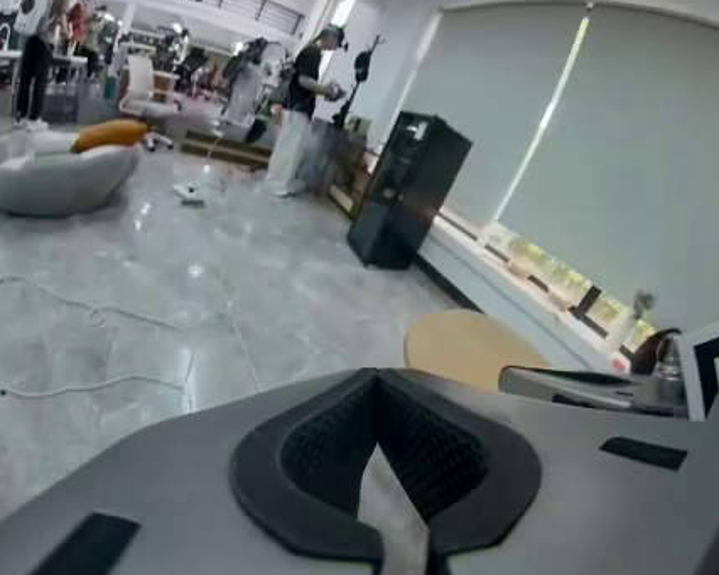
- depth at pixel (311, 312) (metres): 1.15
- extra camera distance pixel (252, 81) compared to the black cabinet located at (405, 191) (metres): 1.25
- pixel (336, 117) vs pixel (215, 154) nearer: pixel (336, 117)
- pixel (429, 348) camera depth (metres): 0.52
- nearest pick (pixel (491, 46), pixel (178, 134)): pixel (491, 46)
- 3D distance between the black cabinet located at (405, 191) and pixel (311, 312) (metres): 0.88
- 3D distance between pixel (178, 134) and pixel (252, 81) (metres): 1.28
